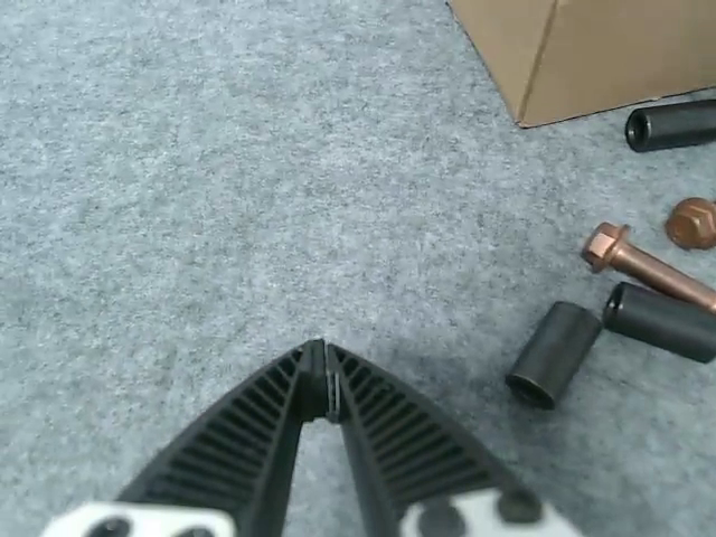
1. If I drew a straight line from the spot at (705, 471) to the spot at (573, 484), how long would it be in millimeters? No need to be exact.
about 43mm
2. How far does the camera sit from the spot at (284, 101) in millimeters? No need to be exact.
about 250mm
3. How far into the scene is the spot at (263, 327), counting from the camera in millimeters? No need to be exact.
about 192mm
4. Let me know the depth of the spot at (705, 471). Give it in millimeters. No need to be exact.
about 160mm
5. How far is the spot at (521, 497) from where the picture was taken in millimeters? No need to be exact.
about 75mm
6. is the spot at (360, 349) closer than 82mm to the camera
no
